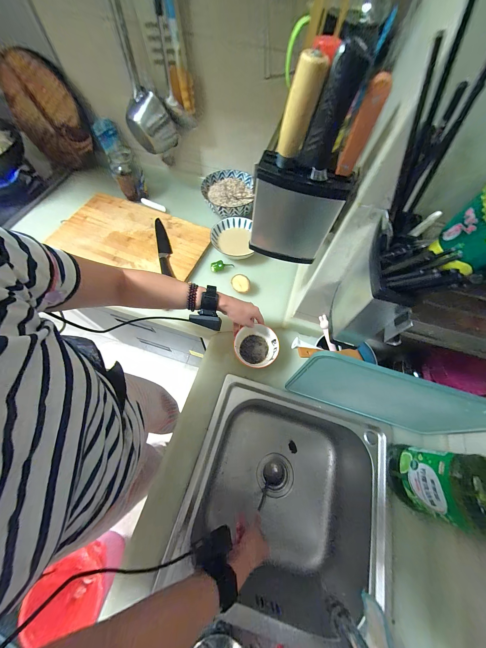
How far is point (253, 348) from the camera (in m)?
0.53
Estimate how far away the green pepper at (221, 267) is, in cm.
69.6
